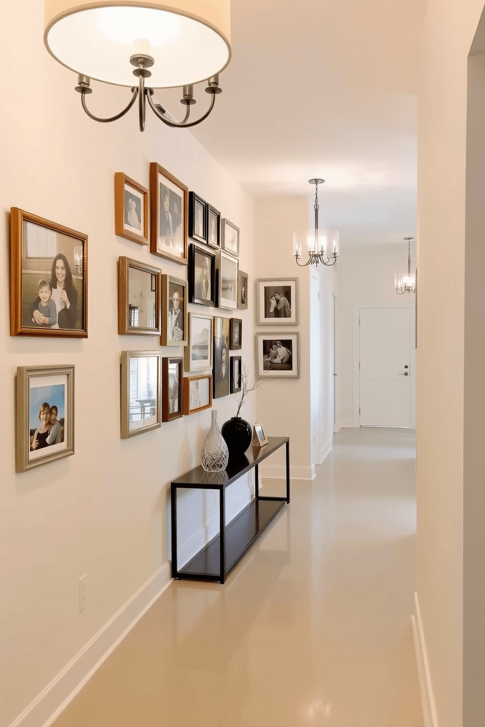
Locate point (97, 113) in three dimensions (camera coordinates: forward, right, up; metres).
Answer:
(2.82, -0.65, 1.11)

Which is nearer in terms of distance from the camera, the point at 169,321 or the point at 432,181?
the point at 432,181

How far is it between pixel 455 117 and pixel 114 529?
89.0 inches

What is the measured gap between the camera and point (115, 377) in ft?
9.78

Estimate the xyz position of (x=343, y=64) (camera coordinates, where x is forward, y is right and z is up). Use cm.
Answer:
(317, 51, 150)

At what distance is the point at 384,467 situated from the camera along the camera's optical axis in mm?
6988

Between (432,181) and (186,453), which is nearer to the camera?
(432,181)

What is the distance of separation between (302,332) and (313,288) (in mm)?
639

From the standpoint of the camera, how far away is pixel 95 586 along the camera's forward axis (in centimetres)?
276

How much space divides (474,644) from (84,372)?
183 cm

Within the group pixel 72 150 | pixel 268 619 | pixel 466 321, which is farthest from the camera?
pixel 268 619

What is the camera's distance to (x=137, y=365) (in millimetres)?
3174

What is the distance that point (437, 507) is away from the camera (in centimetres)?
208

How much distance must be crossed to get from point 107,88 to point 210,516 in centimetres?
288

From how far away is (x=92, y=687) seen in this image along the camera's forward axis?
8.32ft

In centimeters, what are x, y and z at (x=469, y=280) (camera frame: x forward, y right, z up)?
(139, 50, 18)

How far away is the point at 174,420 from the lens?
3.79 m

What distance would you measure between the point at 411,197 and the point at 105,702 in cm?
508

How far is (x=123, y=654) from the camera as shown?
2807mm

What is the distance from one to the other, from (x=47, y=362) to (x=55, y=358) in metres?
0.07

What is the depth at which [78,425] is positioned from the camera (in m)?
2.62

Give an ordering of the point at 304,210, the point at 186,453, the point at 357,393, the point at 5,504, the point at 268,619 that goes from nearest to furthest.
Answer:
the point at 5,504 < the point at 268,619 < the point at 186,453 < the point at 304,210 < the point at 357,393

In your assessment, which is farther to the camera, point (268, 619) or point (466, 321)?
point (268, 619)
